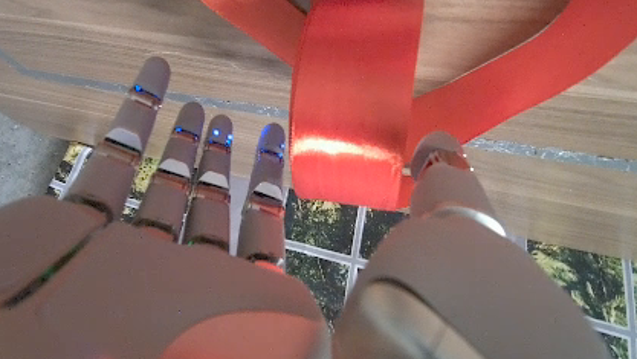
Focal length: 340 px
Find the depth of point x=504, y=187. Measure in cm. 35.2 cm.
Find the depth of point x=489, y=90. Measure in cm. 18.1 cm.
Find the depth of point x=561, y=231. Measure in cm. 45.1 cm.
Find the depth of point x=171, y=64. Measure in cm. 24.3 cm.
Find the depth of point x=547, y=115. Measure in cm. 22.7 cm.
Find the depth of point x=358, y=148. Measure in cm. 13.1 cm.
